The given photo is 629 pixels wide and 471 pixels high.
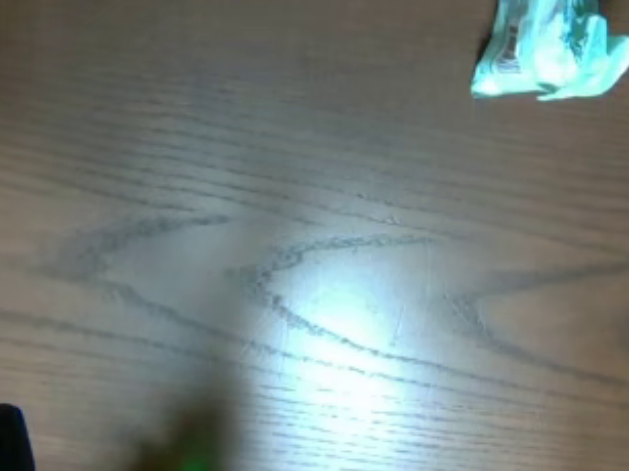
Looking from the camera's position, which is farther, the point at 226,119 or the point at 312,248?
the point at 312,248

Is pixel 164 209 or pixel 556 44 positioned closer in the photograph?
pixel 556 44

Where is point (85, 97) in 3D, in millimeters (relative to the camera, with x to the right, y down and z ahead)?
(-111, -67, 325)

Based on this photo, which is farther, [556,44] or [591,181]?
[591,181]

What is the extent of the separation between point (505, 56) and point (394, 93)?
56 millimetres

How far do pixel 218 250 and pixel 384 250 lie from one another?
87mm

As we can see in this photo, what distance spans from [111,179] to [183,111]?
52mm

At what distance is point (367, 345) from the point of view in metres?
0.369

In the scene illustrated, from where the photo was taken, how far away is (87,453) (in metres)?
0.403

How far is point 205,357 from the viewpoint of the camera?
37.6 cm

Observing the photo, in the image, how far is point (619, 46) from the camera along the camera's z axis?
25.7cm

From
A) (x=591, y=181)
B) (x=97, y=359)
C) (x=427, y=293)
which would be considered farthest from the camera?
(x=97, y=359)

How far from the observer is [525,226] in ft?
1.115

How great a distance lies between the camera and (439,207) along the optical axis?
0.338 metres

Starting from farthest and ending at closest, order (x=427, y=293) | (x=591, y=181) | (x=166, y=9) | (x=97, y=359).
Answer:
1. (x=97, y=359)
2. (x=427, y=293)
3. (x=591, y=181)
4. (x=166, y=9)

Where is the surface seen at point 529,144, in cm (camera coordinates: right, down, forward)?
(10.7, -4.5, 32.4)

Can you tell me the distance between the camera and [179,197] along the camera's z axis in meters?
0.342

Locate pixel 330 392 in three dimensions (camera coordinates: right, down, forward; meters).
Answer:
(0.010, 0.089, 0.382)

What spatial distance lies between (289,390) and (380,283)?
0.083 metres

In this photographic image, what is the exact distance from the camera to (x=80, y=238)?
13.87 inches

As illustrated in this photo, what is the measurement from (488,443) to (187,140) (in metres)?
0.244

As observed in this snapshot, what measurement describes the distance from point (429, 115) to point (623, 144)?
3.88 inches

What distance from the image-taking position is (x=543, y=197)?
0.334 metres
